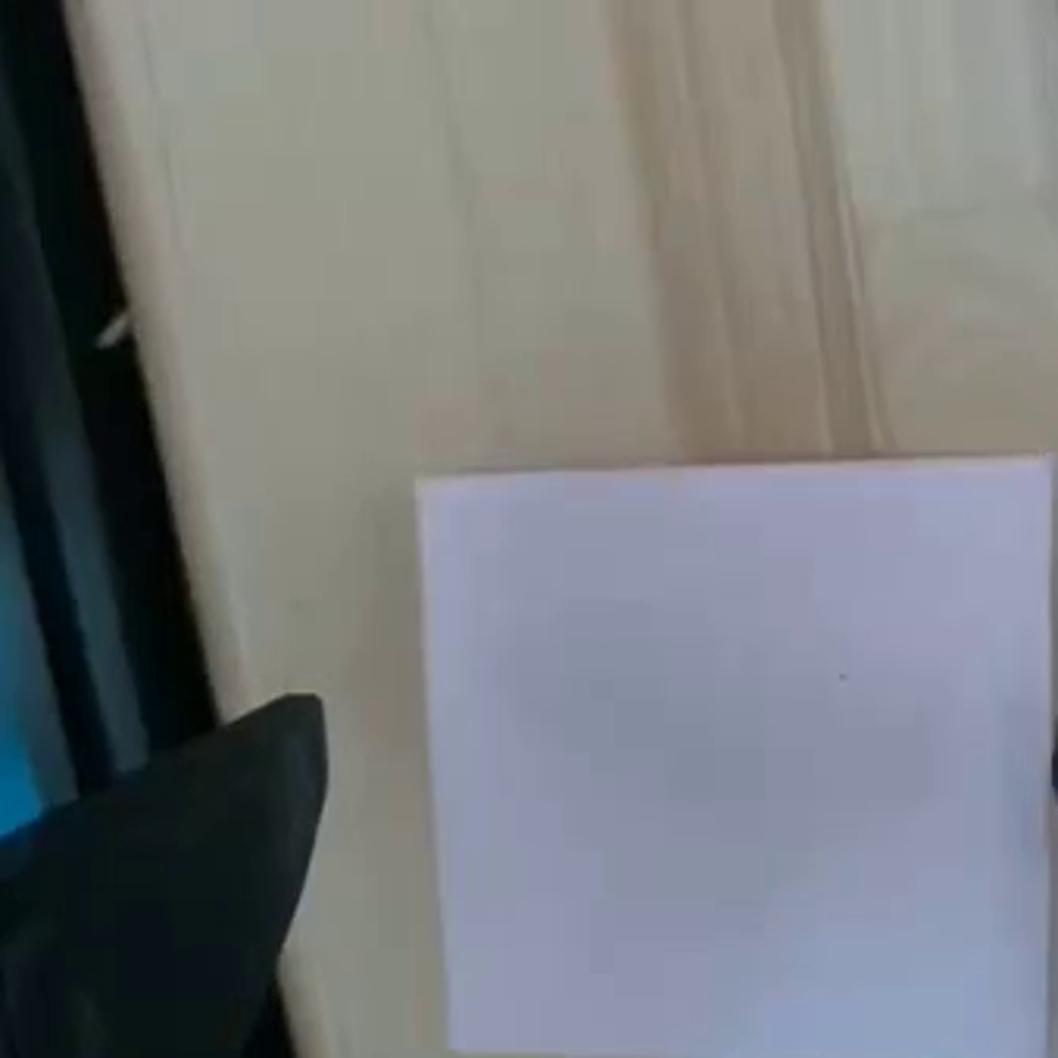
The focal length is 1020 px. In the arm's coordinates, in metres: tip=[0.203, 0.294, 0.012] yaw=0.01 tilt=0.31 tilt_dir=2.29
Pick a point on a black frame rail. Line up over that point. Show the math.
Black frame rail: at (39, 469)
Spot straight below the gripper: (723, 702)
Error right in the image ≈ -0.090 m
Error up in the image ≈ 0.027 m
Image right, in the arm's axes = (cos(yaw), sin(yaw)) = (cos(0.01), sin(0.01)) = (1.000, 0.010)
Image up, in the arm's axes = (-sin(yaw), cos(yaw)) = (-0.010, 1.000)
Move = error right · image right + error up · image up = -0.090 · (1.000, 0.010) + 0.027 · (-0.010, 1.000) = (-0.090, 0.026) m
Goal = tip + move = (0.203, 0.294) + (-0.090, 0.026) = (0.113, 0.320) m
Distance to move = √((-0.090)² + 0.026²) = 0.094 m
Lined up to begin with (within 0.02 m)? 0.094 ≥ 0.02, so no
